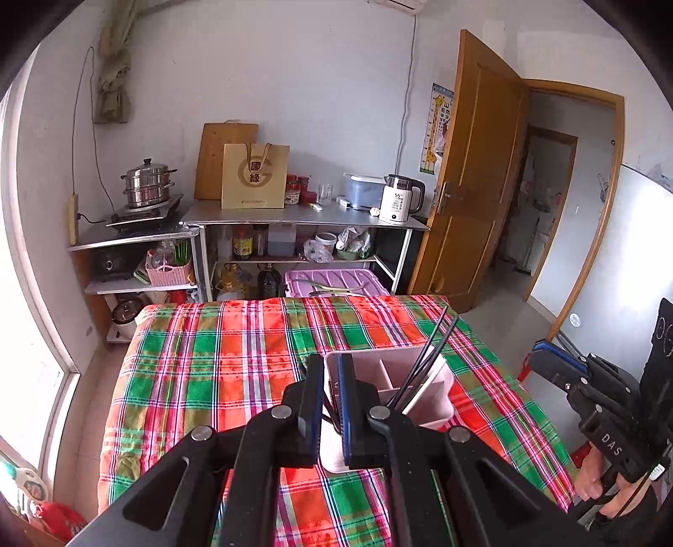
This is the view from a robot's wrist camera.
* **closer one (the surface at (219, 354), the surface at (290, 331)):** the surface at (219, 354)
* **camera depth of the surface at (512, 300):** 2366 mm
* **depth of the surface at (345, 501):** 248 mm
